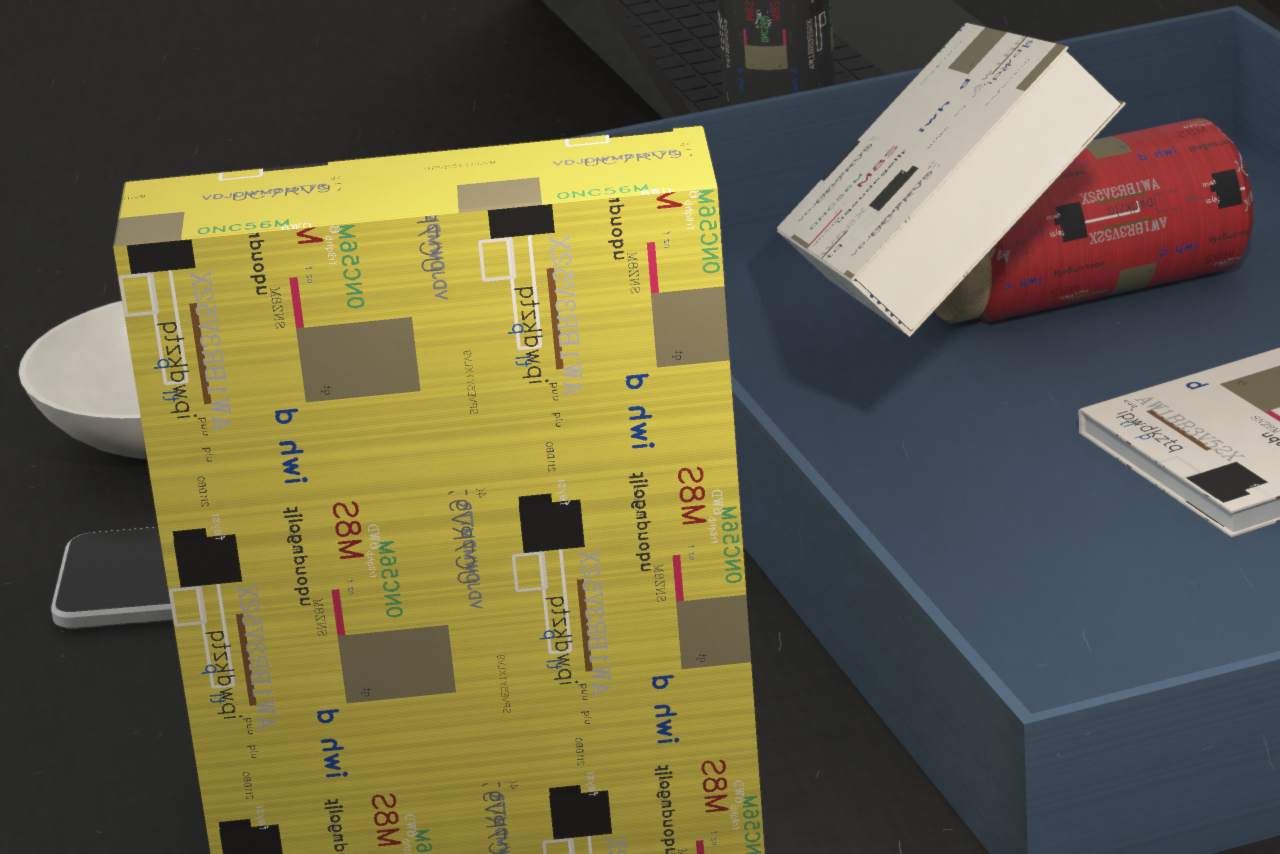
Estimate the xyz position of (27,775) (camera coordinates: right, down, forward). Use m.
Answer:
(-0.242, 0.138, 1.325)

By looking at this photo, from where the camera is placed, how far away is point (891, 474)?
4.888 feet

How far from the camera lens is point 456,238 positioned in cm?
104.2

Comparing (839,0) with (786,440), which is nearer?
(786,440)

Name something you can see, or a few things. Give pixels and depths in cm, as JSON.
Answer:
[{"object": "book", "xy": [948, 170], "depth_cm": 142.0}]

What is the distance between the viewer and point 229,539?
1083 millimetres

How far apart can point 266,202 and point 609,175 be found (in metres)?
0.108

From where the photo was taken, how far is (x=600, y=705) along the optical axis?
112.1 centimetres

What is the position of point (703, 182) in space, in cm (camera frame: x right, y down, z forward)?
(2.0, -7.6, 104.3)

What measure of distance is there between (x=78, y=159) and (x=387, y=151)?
0.591 ft

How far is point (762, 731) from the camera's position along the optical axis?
131.3 cm

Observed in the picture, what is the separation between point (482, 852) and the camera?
3.751ft

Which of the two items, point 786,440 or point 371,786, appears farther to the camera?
point 786,440

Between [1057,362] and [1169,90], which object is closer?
[1057,362]

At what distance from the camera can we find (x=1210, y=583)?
138.3 cm

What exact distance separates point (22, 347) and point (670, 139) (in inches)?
27.30

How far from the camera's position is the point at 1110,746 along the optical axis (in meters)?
1.180

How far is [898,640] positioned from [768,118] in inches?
19.59
